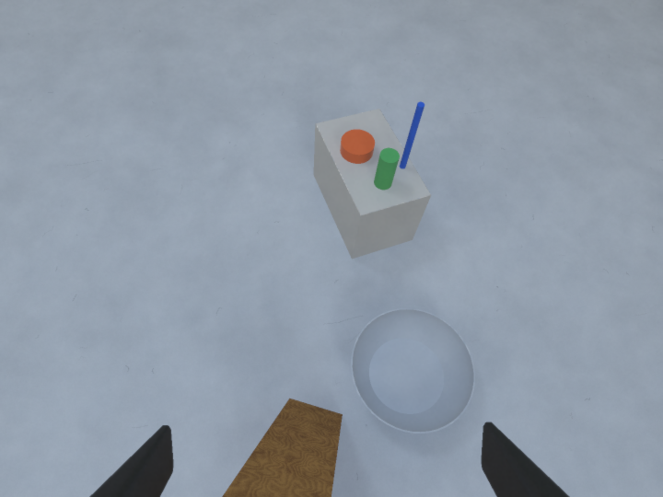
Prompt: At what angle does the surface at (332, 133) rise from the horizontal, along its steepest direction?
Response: about 0°

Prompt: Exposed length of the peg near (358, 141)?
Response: about 1.1 centimeters

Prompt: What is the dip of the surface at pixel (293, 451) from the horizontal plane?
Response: about 66°

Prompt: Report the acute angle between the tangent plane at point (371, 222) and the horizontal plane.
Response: about 90°

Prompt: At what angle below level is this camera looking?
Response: about 60°

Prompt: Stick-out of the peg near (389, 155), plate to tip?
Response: about 3.4 centimeters

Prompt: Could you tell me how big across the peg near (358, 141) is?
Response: about 2.9 centimeters

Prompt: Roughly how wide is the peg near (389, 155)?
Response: about 1.5 centimeters

